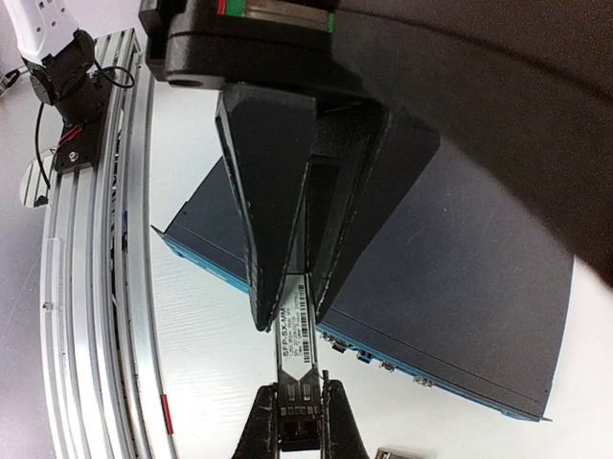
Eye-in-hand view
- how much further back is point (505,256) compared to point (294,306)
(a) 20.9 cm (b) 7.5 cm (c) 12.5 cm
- (a)
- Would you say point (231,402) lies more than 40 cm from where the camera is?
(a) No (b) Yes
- (a)
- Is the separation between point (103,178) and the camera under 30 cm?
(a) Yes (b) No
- (b)
